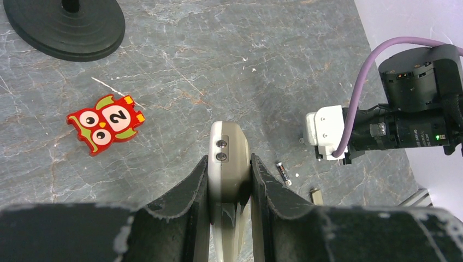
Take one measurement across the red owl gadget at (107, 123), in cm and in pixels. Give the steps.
True size ≈ 4.9 cm
Endpoints: (97, 102), (117, 142)
Apparent size = √((117 - 97)² + (142 - 102)²) = 45 px
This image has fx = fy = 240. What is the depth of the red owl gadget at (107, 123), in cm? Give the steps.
Depth = focal length × true size / apparent size = 240 × 4.9 / 45 = 26.1 cm
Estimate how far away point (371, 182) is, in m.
0.543
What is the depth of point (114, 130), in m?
0.260
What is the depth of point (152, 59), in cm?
32.4
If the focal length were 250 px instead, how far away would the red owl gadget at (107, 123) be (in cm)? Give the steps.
Depth = focal length × true size / apparent size = 250 × 4.9 / 45 = 27.2 cm
